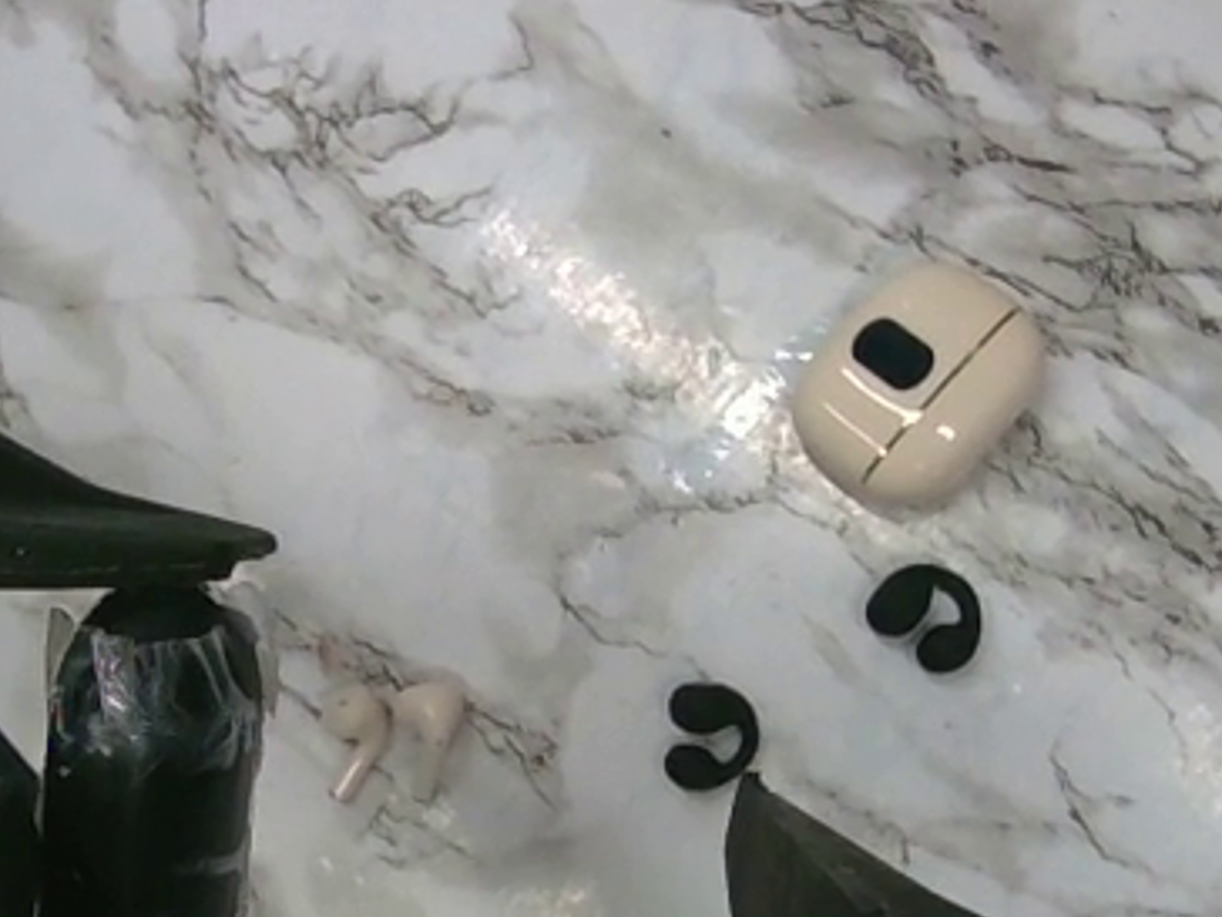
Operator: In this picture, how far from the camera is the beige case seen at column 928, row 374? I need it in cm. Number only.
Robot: 29.5
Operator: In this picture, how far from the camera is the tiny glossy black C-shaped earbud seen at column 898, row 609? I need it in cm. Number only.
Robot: 30.8
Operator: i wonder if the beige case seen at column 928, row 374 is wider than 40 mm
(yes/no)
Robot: Yes
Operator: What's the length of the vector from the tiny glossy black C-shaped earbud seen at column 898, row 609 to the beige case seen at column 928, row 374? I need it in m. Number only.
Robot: 0.054
